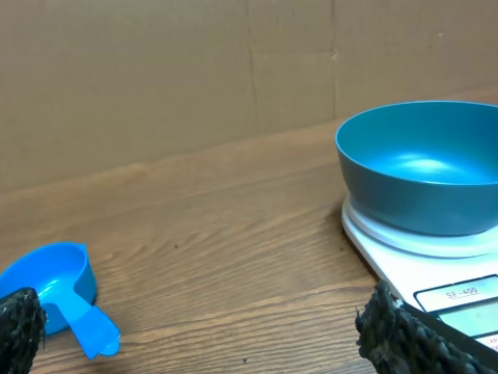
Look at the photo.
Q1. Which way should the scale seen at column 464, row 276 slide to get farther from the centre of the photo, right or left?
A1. right

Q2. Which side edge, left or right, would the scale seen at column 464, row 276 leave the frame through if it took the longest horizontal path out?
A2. left

